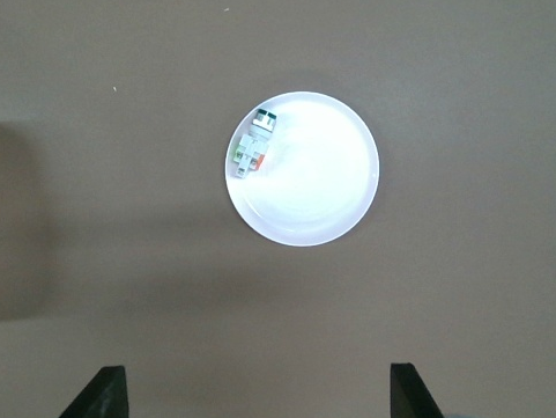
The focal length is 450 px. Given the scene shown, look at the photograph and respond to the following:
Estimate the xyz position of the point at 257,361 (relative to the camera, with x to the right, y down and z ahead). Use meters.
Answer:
(-0.027, 0.202, 0.590)

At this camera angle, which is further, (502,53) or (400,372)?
(502,53)

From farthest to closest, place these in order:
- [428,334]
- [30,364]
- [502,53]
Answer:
1. [30,364]
2. [428,334]
3. [502,53]

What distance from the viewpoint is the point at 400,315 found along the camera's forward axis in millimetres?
571

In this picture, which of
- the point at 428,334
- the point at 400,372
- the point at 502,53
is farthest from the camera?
the point at 428,334

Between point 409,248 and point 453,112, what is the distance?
0.572 feet

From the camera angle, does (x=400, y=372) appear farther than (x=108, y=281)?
No

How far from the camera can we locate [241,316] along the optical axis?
0.58 meters

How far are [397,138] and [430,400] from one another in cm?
45.9

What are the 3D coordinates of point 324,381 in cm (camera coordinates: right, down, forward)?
(6.1, 22.8, 58.8)

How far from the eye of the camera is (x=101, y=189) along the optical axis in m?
0.57

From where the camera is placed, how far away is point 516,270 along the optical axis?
0.56 meters

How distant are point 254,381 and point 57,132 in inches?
16.15

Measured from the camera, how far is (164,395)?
0.60m

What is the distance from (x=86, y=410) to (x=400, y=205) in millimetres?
483

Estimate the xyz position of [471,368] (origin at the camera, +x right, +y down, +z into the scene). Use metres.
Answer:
(0.252, 0.208, 0.574)

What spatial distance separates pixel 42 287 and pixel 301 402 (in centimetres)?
37.6

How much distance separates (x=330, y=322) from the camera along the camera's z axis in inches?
22.75

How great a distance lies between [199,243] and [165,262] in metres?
0.05

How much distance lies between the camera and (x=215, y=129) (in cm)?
55.7

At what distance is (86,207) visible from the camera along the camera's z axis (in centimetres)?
57.9

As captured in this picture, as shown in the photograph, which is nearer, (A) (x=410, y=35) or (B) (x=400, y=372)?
(B) (x=400, y=372)

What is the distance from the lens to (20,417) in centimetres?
62.0
